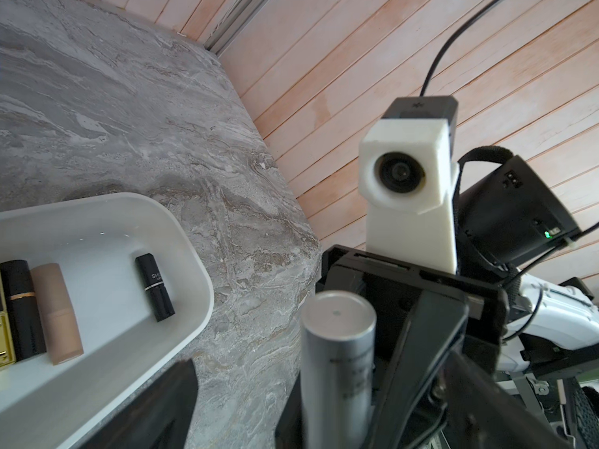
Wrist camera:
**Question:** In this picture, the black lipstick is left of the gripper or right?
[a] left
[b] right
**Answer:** a

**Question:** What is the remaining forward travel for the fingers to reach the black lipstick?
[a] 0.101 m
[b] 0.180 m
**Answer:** b

